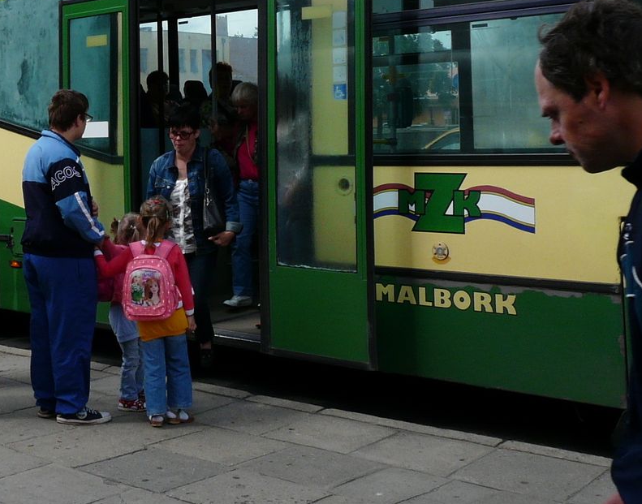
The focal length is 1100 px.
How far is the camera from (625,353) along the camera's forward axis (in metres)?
5.46

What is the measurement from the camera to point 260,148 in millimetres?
7032

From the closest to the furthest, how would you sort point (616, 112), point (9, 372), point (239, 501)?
point (616, 112), point (239, 501), point (9, 372)

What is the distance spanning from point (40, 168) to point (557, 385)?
310 cm

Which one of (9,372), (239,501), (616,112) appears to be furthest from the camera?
(9,372)

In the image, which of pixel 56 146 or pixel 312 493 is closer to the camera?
pixel 312 493

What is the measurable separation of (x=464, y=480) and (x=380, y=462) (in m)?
0.52

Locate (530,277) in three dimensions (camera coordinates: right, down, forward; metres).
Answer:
(1.10, 0.14, 5.80)

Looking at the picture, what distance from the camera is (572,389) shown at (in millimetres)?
5701

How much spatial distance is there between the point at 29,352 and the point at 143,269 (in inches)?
125

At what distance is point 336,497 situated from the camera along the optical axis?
5.12 meters

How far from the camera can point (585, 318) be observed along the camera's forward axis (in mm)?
5613

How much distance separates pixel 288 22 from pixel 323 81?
0.47m

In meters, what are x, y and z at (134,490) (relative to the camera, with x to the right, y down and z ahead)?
(-0.89, 1.13, 5.25)

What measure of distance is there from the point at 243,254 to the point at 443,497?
385 centimetres

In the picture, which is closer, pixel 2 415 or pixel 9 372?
pixel 2 415

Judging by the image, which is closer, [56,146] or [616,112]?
[616,112]

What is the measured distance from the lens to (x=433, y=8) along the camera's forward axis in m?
6.13

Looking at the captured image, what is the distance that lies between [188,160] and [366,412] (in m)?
2.04

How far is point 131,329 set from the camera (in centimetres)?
681

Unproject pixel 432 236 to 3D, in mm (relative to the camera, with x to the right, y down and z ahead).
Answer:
(623, -87, 6193)

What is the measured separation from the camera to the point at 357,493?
16.9 ft

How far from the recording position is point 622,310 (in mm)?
5484
